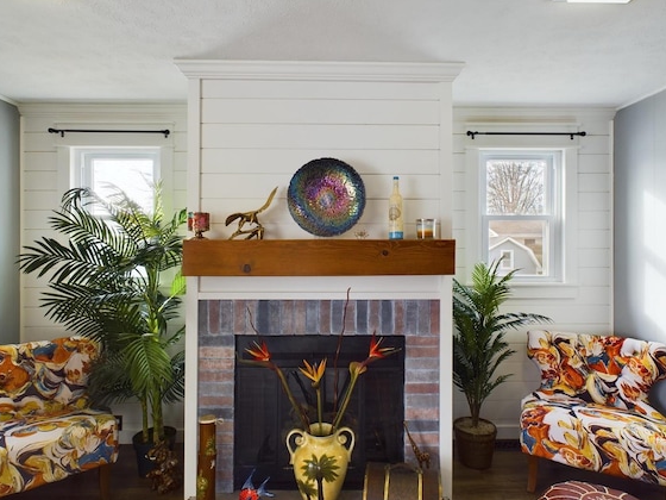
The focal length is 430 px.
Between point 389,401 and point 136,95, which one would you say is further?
point 136,95

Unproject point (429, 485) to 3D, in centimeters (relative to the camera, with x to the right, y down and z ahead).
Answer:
(46, 110, 204)

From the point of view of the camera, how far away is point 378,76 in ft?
7.81

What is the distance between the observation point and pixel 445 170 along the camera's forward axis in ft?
7.87

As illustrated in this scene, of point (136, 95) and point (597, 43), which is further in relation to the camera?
point (136, 95)

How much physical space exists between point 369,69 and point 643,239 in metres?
2.16

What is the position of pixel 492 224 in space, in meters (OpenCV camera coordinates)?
(1.21, -0.19, 3.25)

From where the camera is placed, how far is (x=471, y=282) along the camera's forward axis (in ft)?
10.4

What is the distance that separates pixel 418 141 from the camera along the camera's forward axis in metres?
2.41

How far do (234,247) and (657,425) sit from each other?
2453 mm

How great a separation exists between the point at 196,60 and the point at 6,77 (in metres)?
1.30

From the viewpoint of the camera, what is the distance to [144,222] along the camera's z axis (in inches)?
110

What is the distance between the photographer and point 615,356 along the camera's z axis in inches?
108

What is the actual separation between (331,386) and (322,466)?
0.43 m

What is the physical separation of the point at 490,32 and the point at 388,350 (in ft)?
5.49

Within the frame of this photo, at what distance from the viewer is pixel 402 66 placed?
2355 mm

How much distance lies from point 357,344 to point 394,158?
1.06 metres

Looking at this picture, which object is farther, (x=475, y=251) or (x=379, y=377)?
(x=475, y=251)

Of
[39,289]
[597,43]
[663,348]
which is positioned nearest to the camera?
[597,43]

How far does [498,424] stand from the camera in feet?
10.5

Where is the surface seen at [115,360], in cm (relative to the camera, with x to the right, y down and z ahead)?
(-136, 69, 273)

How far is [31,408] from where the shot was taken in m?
2.55

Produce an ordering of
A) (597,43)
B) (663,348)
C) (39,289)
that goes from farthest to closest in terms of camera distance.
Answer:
(39,289) > (663,348) > (597,43)
